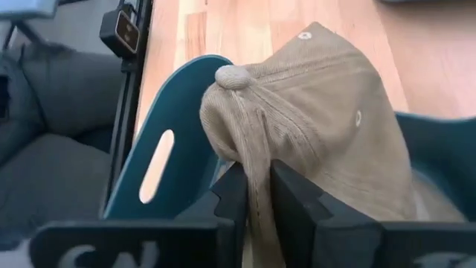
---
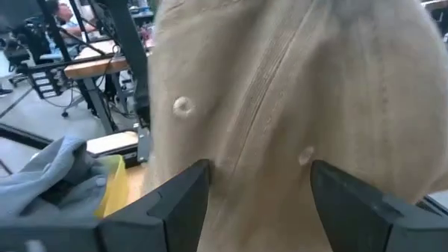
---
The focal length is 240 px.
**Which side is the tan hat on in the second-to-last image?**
Right.

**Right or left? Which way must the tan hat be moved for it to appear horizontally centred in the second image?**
Left.

